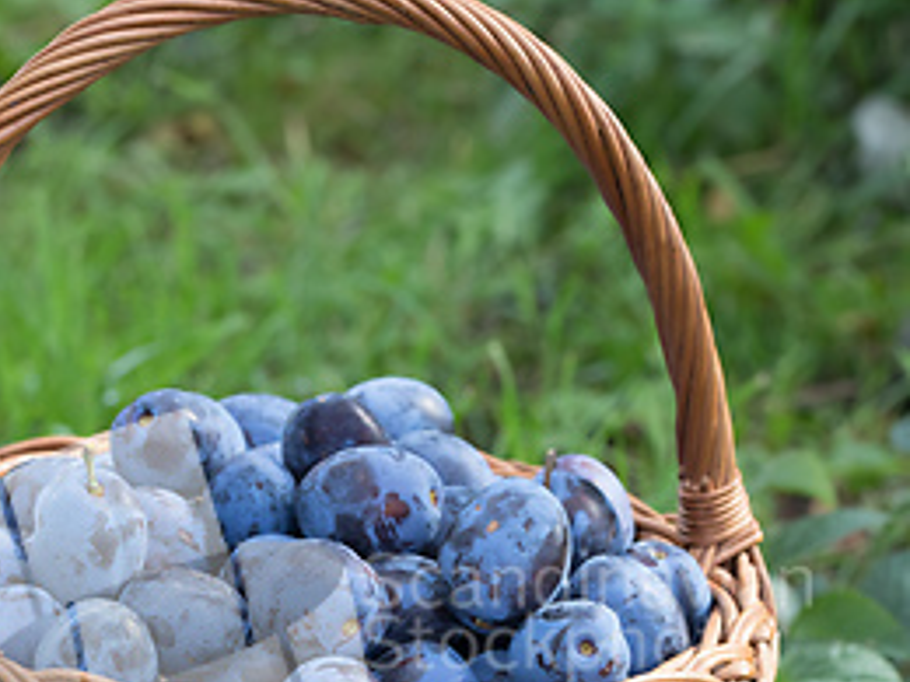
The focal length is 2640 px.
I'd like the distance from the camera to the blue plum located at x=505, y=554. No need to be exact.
I'd estimate 76 centimetres.
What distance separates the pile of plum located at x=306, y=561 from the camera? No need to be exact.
Approximately 75 centimetres.
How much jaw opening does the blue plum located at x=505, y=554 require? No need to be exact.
It's about 4 centimetres across.
